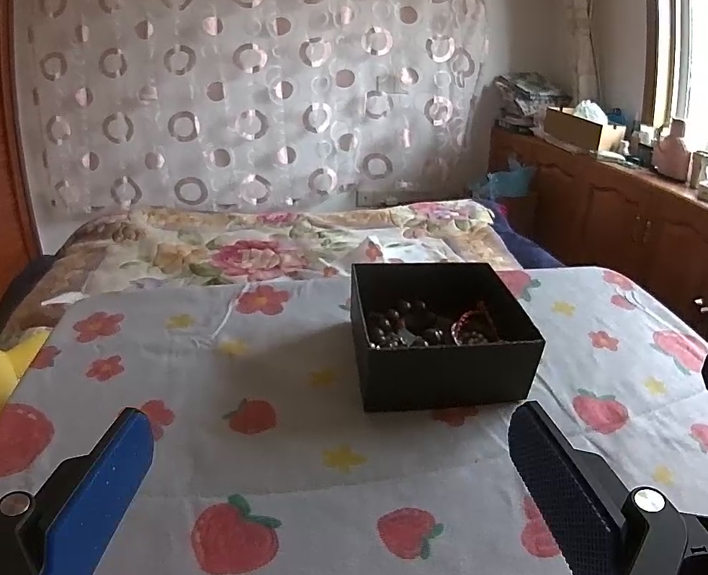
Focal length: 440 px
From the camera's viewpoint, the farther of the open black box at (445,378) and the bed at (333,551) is the open black box.
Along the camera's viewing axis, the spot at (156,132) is 184.7 cm out.
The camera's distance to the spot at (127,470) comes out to 8.8 cm.
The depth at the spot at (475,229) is 135.1 cm.
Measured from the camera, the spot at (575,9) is 168.0 cm away.
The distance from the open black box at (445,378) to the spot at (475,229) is 113.2 cm.
